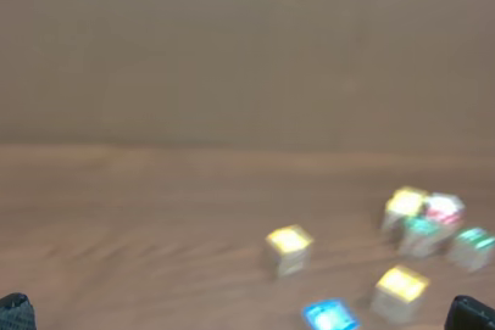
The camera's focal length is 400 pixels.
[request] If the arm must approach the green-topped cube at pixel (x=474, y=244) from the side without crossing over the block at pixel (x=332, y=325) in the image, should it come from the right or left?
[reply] Right
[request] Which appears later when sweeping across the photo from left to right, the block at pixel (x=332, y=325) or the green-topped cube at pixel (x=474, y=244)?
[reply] The green-topped cube
